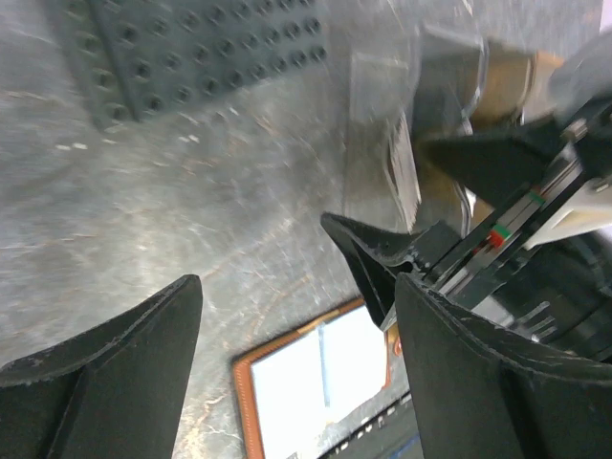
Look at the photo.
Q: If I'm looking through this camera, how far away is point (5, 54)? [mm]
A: Its depth is about 179 millimeters.
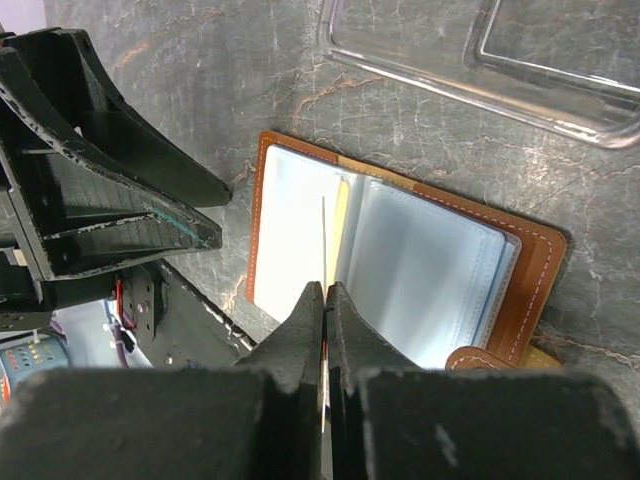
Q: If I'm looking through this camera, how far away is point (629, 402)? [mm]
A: Its depth is about 129 millimeters.
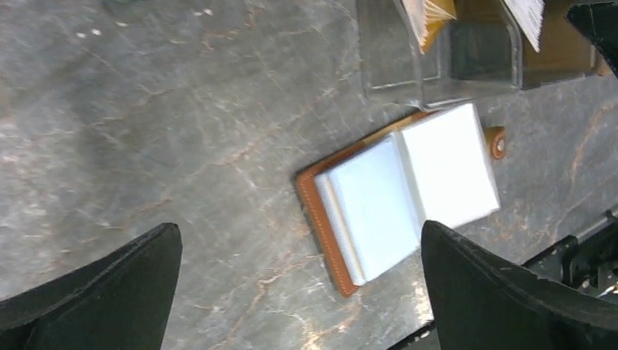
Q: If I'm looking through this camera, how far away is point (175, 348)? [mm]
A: Its depth is about 278 millimeters.
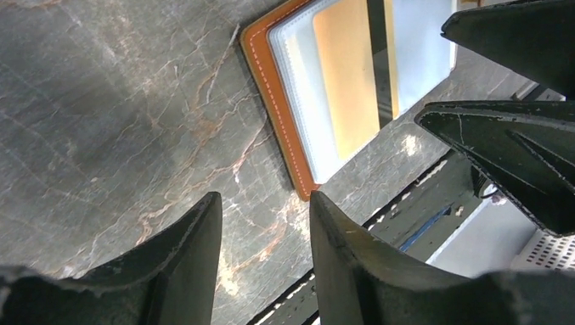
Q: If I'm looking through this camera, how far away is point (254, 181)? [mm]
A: Its depth is about 189 millimeters.
